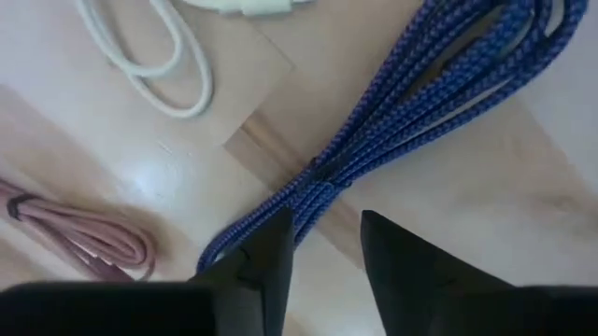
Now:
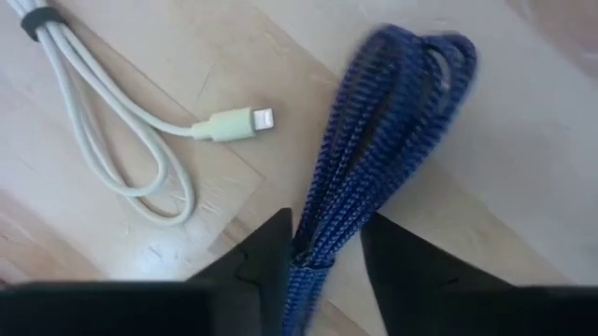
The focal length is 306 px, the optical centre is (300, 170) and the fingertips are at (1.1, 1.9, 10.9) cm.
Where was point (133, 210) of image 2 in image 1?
[137, 94]
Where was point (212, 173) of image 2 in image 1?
[235, 58]
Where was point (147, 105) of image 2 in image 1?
out of view
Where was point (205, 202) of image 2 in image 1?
[224, 92]
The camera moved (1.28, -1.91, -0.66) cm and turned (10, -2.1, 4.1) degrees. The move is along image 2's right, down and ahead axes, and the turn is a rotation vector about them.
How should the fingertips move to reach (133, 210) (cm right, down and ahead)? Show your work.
In image 1: (137, 94)
Lens distortion: small
With the camera's turn undone = (137, 94) rotated by (-10, 2.1, -4.1) degrees = (152, 161)
Parallax in y = 161 - 210 = -49 px
Pixels from centre = 161 - 170 = -9 px
Depth = (focal length * move down - pixels from centre * move ahead) / parallax = (306 * (-1.91) - (-9) * (-0.66)) / (-49) = (-584.46 - 5.94) / (-49) = -590.4 / (-49) = 12.0 cm
Right of the camera = (x - centre x) * depth / focal length = (133 - 300) * 12.0 / 306 = -6.5 cm
Down from the camera = (y - centre y) * depth / focal length = (210 - 170) * 12.0 / 306 = 1.6 cm
From the fingertips = (right, down, depth) - fingertips = (-6.5, 1.6, 12.0) - (1.1, 1.9, 10.9) = (-7.6, -0.3, 1.1) cm
If I closed now, would that point be between the fingertips? no
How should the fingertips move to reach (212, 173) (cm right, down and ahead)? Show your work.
In image 1: (235, 58)
Lens distortion: small
With the camera's turn undone = (235, 58) rotated by (-10, 2.1, -4.1) degrees = (244, 120)
Parallax in y = 120 - 173 = -53 px
Pixels from centre = 120 - 170 = -50 px
Depth = (focal length * move down - pixels from centre * move ahead) / parallax = (306 * (-1.91) - (-50) * (-0.66)) / (-53) = (-584.46 - 33) / (-53) = -617.46 / (-53) = 11.7 cm
Right of the camera = (x - centre x) * depth / focal length = (212 - 300) * 11.7 / 306 = -3.4 cm
Down from the camera = (y - centre y) * depth / focal length = (173 - 170) * 11.7 / 306 = 0.1 cm
From the fingertips = (right, down, depth) - fingertips = (-3.4, 0.1, 11.7) - (1.1, 1.9, 10.9) = (-4.5, -1.8, 0.8) cm
If I closed now, would that point be between the fingertips? maybe
